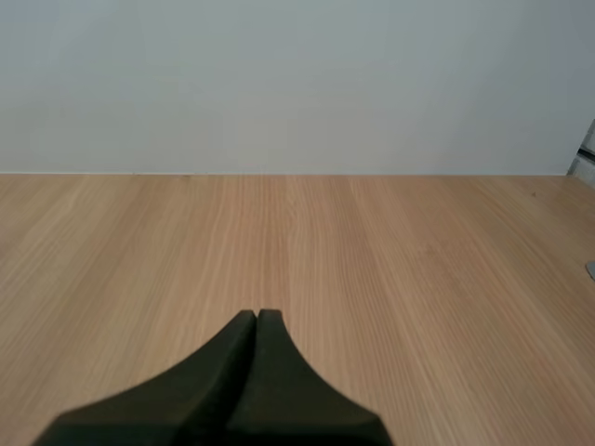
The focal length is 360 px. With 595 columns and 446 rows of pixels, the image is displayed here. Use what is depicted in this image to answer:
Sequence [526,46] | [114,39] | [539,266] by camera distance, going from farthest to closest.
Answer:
[526,46], [114,39], [539,266]

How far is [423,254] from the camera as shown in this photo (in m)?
0.359

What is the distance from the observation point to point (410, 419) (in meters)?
0.223

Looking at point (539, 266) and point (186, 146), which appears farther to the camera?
point (186, 146)

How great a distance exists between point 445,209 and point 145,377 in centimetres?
35.8

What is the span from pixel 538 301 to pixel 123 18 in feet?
1.606

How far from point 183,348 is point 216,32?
0.325 metres

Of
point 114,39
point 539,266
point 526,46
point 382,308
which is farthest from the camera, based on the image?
point 526,46

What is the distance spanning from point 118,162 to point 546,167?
23.29 inches

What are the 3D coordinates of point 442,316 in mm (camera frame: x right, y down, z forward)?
(116, 73, 293)

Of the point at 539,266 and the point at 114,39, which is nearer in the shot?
the point at 539,266

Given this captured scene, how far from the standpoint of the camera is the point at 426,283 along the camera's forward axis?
32.4cm

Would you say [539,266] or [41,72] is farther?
[41,72]

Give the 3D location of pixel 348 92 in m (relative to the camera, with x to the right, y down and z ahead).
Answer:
(0.058, -0.162, 0.433)

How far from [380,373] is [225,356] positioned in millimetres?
197

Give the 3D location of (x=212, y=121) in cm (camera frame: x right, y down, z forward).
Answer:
(-10.8, -13.1, 44.5)

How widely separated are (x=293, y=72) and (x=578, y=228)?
0.373 meters

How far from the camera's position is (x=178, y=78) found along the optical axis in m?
0.413

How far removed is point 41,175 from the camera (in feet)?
1.533

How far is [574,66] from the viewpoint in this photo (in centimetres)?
43.2

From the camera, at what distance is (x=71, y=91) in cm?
41.4

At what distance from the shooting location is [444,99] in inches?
17.53

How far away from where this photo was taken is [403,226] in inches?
15.70
